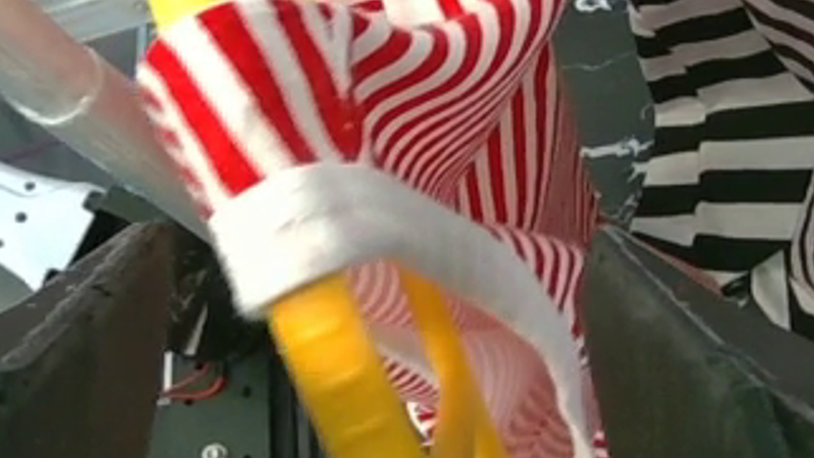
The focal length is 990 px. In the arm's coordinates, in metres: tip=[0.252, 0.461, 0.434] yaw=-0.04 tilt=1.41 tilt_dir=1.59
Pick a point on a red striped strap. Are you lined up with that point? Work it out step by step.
Red striped strap: pixel (319, 165)
Going straight down, the gripper lands at: (367, 241)
Gap right in the picture ≈ 0.005 m (measured parallel to the ground, though from here the point appears left of the landing spot)
Gap up in the picture ≈ -0.004 m
Picture right, in the arm's axes = (cos(yaw), sin(yaw)) = (cos(-0.04), sin(-0.04)) = (0.999, -0.040)
Picture up, in the arm's axes = (-sin(yaw), cos(yaw)) = (0.040, 0.999)
Move = gap right * picture right + gap up * picture up = 0.005 * (0.999, -0.040) + (-0.004) * (0.040, 0.999) = (0.005, -0.004) m
Target = tip + move = (0.252, 0.461) + (0.005, -0.004) = (0.257, 0.457) m
Distance to move = sqrt(0.005^2 + (-0.004)^2) = 0.006 m
Lined up (within 0.02 m)? 0.006 < 0.02, so yes
